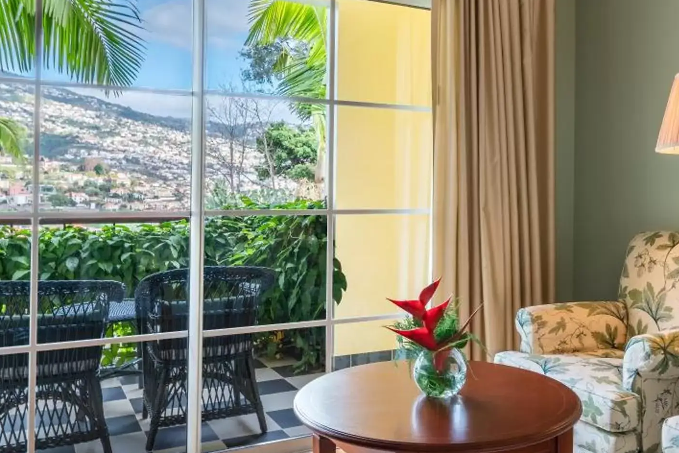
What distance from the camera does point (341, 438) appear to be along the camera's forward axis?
5.31 ft

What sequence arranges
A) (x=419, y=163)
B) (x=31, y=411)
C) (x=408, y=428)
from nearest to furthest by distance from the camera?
(x=408, y=428), (x=31, y=411), (x=419, y=163)

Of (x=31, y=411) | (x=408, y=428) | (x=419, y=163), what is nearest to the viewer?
(x=408, y=428)

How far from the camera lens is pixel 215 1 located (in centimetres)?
311

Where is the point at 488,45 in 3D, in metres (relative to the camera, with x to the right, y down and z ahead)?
(0.67, -0.80, 3.34)

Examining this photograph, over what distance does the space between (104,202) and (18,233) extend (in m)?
0.30

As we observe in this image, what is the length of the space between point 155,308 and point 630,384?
5.96 ft

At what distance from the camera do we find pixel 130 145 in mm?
2993

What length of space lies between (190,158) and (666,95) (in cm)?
201

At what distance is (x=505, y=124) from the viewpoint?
336 cm

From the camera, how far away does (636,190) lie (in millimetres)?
3287

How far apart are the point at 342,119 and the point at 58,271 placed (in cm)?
128

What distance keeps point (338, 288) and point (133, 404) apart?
946 mm

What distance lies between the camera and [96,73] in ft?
9.64

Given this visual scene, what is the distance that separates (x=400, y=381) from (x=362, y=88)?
169cm

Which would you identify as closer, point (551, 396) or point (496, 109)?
point (551, 396)

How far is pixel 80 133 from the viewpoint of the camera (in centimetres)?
292

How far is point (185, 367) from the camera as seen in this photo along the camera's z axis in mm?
3102

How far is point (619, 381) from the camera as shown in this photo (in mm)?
2330

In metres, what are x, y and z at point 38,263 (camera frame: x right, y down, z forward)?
(-1.05, 0.14, 2.85)

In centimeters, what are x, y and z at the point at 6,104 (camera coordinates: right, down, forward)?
(-113, -41, 282)

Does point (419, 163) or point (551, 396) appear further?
point (419, 163)

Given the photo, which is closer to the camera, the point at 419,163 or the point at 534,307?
the point at 534,307
